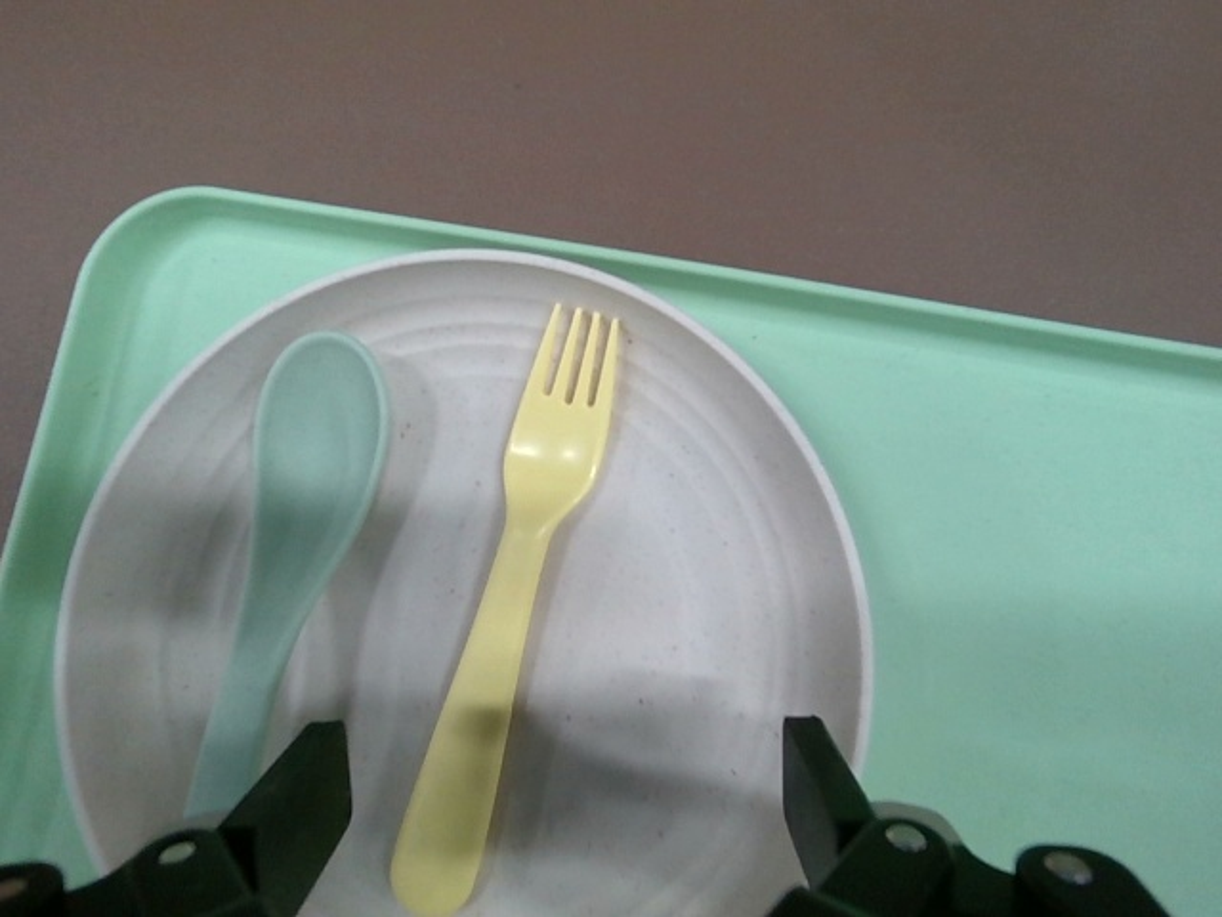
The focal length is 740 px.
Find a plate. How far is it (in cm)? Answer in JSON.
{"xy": [701, 616], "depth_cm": 19.1}
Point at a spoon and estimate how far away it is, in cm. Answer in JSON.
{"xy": [325, 415], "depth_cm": 19.1}
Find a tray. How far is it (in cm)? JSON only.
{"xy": [1024, 472], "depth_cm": 19.5}
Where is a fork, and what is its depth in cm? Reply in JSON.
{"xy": [558, 438], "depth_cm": 19.3}
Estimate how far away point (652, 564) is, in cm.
19.4
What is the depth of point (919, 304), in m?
0.19
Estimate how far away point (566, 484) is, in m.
0.19
